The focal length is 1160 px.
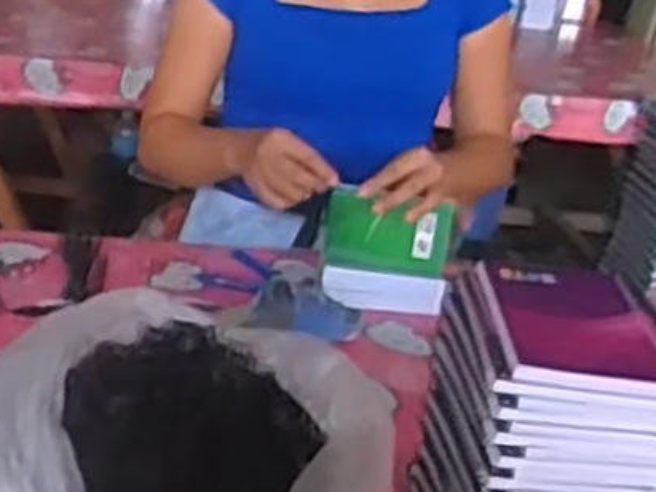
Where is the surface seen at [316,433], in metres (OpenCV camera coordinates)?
(-0.009, 0.139, 0.859)

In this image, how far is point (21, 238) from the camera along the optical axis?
4.445 feet

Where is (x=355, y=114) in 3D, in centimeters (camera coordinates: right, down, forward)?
(3.3, -17.2, 155.0)

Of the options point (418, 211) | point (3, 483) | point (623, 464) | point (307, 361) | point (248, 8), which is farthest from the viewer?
point (248, 8)

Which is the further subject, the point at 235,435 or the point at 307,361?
the point at 307,361

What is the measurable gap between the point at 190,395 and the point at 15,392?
13.1cm

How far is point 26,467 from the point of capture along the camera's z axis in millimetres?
776

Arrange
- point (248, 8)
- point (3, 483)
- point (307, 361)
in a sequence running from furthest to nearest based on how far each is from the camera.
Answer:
point (248, 8)
point (307, 361)
point (3, 483)

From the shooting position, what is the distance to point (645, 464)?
562mm

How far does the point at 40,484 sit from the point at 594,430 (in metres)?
0.39

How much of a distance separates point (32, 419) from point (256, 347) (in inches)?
8.16

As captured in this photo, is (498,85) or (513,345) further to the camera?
(498,85)

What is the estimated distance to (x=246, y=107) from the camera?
1.53m

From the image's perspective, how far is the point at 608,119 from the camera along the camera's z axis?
261.1 cm

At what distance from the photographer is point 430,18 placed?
1.50 meters

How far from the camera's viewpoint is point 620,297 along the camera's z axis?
25.18 inches

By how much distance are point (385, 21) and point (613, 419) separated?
3.327 ft

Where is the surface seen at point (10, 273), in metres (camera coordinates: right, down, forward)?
(-0.349, 0.030, 1.248)

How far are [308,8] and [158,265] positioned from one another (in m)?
0.38

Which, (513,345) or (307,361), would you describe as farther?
(307,361)

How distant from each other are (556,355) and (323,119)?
101.4cm

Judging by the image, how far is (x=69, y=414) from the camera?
84.4cm

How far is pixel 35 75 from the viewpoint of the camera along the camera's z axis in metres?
2.24
